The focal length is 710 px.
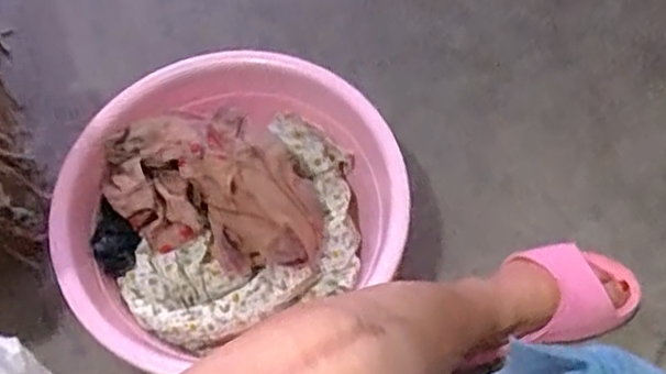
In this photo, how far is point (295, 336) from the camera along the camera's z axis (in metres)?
0.368

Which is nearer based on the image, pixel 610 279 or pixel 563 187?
pixel 610 279

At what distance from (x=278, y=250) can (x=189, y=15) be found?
2.259 feet

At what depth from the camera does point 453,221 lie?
2.823ft

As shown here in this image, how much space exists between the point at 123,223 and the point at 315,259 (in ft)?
0.655

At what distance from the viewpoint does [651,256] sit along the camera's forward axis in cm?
84.0

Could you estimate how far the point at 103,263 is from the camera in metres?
0.718

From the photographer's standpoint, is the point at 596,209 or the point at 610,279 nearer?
the point at 610,279

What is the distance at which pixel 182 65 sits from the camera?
753 mm

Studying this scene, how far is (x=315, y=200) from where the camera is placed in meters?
0.751

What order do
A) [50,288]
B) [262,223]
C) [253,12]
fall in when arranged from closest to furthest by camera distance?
[262,223]
[50,288]
[253,12]

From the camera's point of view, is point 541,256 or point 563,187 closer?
point 541,256

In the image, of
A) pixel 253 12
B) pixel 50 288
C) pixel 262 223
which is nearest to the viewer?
pixel 262 223

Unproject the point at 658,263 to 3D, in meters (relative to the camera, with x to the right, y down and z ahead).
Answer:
(0.383, 0.090, 0.837)

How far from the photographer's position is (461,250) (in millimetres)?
842

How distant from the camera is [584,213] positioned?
2.811 ft

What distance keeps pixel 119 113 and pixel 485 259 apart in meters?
0.439

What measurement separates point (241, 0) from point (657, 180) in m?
0.751

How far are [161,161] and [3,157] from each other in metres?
0.189

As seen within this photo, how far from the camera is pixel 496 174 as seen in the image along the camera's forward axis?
87.1cm

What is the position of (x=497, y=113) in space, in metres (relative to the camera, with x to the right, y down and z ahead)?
(0.209, -0.093, 0.905)

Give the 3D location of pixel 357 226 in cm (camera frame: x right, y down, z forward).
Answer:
(2.7, 4.3, 78.5)

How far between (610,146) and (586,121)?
0.142ft
